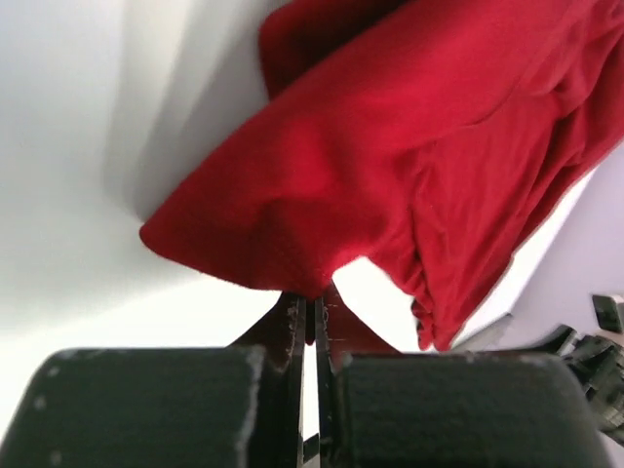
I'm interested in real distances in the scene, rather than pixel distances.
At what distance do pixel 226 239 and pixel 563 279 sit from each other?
78.2 cm

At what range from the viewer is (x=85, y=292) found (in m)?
0.11

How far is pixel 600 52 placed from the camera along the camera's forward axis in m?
0.28

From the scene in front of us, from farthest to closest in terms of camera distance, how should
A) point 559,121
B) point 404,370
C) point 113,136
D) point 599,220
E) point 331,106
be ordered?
point 599,220, point 559,121, point 331,106, point 113,136, point 404,370

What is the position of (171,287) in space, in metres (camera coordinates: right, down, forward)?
(-0.052, 0.019, 0.135)

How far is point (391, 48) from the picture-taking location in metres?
0.12

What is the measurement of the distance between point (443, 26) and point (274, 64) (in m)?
0.06

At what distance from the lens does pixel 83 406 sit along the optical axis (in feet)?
0.10

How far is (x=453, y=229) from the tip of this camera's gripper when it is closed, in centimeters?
16.7

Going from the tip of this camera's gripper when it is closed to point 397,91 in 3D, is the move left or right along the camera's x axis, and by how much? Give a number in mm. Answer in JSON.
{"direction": "right", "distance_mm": 30}

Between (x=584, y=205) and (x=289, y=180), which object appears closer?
(x=289, y=180)

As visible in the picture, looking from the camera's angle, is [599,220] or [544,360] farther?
[599,220]

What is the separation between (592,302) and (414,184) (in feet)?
1.22

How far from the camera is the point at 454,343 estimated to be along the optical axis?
54.4 cm

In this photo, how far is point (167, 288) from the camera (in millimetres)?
135

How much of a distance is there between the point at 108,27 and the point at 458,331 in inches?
17.17

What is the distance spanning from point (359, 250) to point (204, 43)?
8.4 centimetres

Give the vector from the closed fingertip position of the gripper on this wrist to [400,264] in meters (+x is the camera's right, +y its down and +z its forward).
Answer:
(0.059, 0.004, 0.107)

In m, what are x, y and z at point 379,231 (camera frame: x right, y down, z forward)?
(0.025, -0.001, 0.148)

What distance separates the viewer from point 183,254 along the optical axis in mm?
125

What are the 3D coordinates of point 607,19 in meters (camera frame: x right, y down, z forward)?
(0.196, -0.143, 0.253)

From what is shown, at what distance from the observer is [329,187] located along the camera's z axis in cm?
13.4

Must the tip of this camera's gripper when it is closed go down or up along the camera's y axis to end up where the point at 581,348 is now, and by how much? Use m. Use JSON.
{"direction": "down", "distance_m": 0.109}

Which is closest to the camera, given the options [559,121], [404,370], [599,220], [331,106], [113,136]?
[404,370]

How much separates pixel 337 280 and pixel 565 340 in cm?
36.4

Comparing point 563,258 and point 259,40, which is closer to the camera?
point 259,40

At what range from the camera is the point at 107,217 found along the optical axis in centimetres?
10.8
